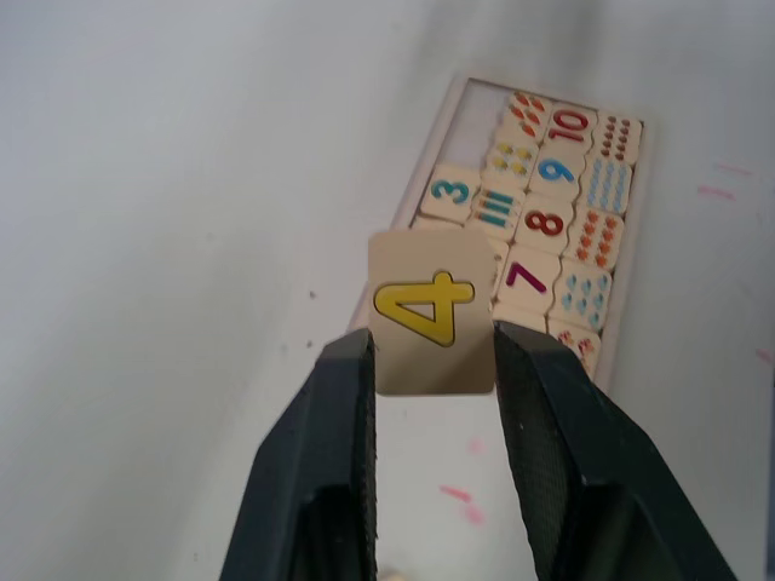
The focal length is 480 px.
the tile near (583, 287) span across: 1 in
